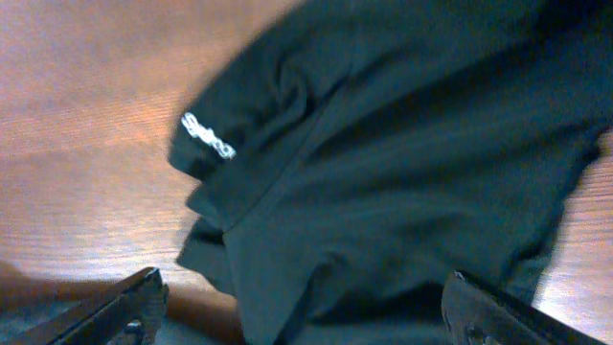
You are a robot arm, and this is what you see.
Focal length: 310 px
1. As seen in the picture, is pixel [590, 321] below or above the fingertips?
below
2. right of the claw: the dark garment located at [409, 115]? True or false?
true
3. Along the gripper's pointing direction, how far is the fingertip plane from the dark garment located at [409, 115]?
13.5 centimeters
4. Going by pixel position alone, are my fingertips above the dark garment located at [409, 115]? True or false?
false
